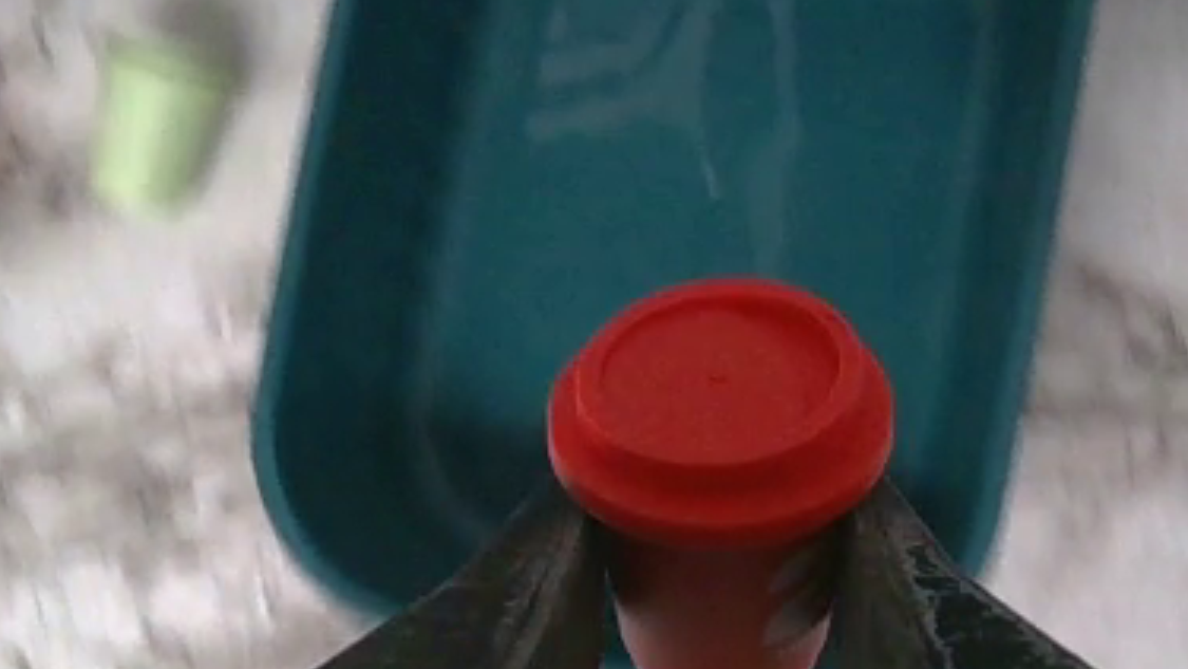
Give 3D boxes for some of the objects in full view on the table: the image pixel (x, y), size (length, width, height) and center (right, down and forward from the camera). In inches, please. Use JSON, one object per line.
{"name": "light green cup", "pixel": [163, 103], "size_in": [1.8, 1.2, 1.3], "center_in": [-4.5, -2.1, 13.7]}

